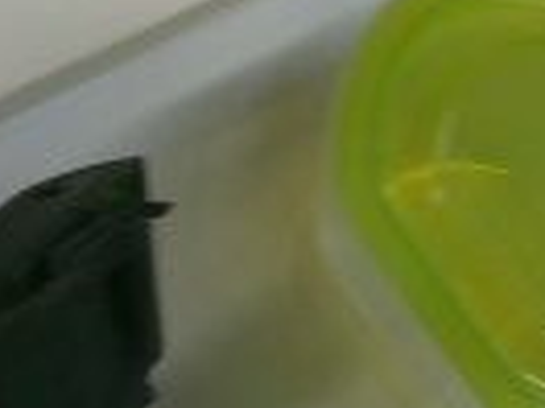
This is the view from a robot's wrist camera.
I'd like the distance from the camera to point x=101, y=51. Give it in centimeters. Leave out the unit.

20.0

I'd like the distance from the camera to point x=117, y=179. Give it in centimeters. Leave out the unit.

9.7

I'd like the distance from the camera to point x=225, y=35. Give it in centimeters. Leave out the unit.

22.4

